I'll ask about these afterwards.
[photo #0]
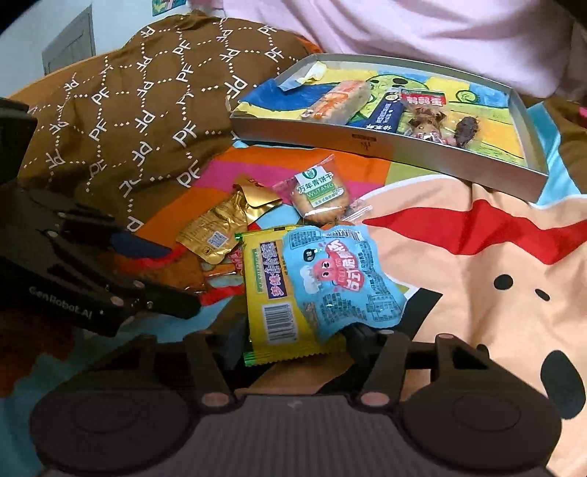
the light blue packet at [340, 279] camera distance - 0.142 metres
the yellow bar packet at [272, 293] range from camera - 0.147 metres
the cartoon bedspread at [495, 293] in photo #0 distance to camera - 0.138 metres
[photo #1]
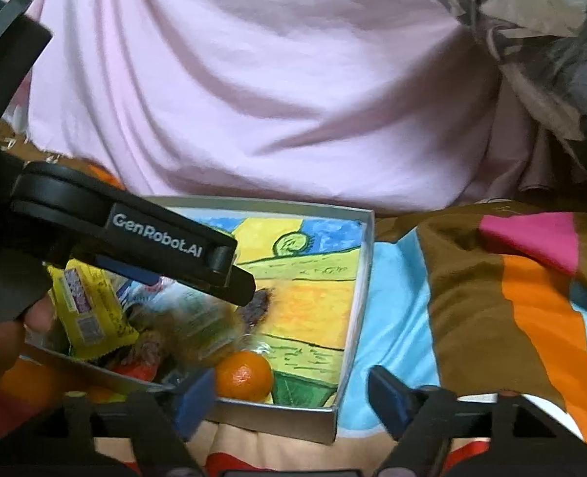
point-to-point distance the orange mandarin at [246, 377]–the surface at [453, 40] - 0.484 metres
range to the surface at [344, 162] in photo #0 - 0.257 metres
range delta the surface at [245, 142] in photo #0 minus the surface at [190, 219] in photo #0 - 0.076 metres
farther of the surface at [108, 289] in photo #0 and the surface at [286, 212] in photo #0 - The surface at [286, 212] in photo #0
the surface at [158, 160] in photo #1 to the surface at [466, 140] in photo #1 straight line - 0.429 metres
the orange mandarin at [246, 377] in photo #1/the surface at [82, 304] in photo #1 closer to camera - The orange mandarin at [246, 377] in photo #1
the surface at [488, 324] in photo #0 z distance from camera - 0.130 metres
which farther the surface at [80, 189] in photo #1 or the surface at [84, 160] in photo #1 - The surface at [84, 160] in photo #1
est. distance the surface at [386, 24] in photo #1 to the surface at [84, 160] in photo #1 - 0.495 metres
